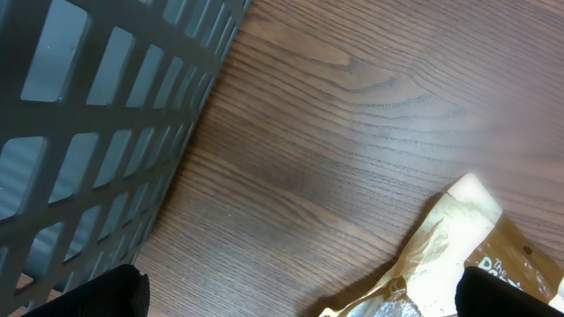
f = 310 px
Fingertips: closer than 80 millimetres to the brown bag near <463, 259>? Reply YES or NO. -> NO
